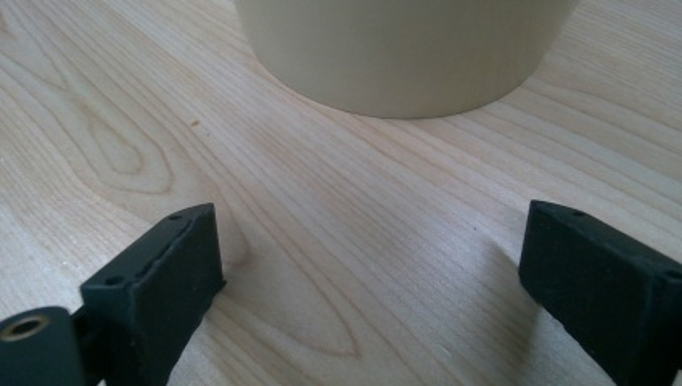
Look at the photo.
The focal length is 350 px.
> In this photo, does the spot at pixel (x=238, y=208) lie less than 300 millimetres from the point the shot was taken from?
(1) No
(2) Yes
(2)
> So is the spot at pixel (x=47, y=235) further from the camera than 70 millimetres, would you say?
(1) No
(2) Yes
(2)
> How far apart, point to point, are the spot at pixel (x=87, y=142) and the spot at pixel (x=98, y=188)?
21 millimetres.
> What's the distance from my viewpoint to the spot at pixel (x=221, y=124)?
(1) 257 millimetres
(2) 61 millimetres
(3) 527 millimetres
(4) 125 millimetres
(4)
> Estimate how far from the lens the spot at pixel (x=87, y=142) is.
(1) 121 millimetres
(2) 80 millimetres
(1)
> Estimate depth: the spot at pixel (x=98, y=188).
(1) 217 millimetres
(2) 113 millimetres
(2)
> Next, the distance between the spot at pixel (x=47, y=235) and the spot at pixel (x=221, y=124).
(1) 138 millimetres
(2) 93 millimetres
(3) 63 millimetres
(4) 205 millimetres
(3)
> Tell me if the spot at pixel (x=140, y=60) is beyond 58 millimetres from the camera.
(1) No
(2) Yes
(2)
